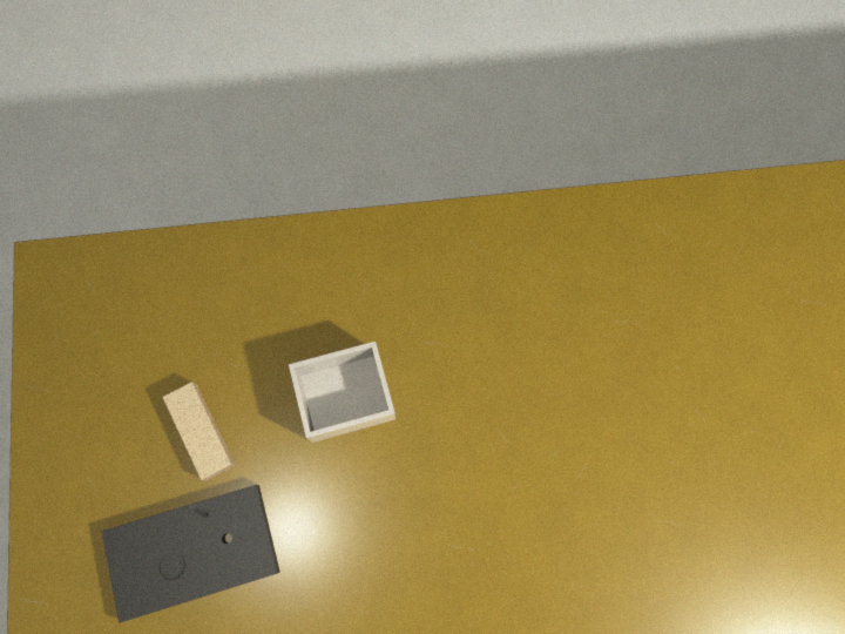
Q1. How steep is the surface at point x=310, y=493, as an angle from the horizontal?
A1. about 0 degrees

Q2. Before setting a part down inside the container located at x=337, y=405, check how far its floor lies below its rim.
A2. about 6.3 centimeters

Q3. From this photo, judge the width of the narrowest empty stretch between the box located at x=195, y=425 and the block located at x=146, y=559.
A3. about 2.5 centimeters

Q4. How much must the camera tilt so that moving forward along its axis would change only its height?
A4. about 14 degrees

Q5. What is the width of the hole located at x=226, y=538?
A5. about 1.4 centimeters

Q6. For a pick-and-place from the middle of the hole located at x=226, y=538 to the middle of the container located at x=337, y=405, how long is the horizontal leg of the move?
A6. about 23.9 centimeters

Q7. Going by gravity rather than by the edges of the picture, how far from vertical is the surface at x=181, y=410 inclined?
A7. about 90 degrees

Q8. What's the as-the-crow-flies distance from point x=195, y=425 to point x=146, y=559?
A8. about 17.8 centimeters

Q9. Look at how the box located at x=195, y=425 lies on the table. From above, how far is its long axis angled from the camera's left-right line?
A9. about 61 degrees

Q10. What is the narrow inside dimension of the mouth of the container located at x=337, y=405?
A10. about 8.7 centimeters

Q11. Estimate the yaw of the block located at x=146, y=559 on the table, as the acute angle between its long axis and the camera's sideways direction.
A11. about 17 degrees

